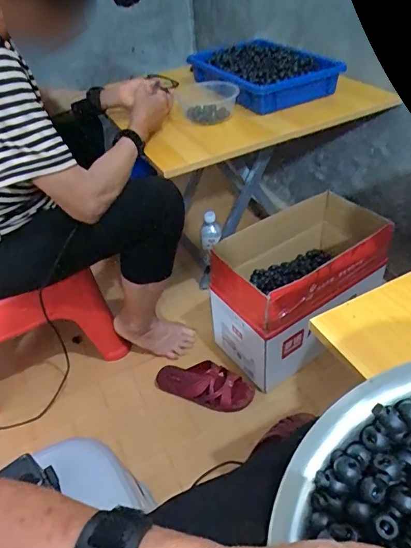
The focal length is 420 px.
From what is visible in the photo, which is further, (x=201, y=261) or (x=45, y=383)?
(x=201, y=261)

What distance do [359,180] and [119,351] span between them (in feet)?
2.704

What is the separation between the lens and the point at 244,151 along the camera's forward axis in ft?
2.790

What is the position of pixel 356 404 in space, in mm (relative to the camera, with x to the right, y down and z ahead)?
(116, 100, 318)

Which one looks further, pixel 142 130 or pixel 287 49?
pixel 287 49

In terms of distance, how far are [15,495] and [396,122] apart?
1081 mm

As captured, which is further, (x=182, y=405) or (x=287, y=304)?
(x=182, y=405)

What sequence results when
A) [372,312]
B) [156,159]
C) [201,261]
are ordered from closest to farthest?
[372,312] < [156,159] < [201,261]

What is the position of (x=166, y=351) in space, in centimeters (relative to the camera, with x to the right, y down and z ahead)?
(-10.2, 20.4, 108.9)

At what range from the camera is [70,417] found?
0.987 meters

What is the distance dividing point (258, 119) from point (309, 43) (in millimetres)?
344

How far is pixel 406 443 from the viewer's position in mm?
303

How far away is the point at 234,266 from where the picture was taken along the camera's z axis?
1.012 metres

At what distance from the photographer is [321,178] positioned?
1.354 m

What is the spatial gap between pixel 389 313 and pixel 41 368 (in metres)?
0.903

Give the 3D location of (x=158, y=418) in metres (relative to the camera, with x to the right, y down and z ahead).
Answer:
(-0.111, 0.338, 0.971)

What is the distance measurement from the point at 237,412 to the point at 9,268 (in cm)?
57.3

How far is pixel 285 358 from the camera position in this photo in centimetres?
94.2

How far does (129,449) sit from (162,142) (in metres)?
0.704

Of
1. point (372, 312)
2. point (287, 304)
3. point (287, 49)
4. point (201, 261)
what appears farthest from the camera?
point (201, 261)

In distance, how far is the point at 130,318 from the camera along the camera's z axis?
1.001 meters

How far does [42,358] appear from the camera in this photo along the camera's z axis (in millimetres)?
1134

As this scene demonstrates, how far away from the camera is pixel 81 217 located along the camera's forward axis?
73.5cm
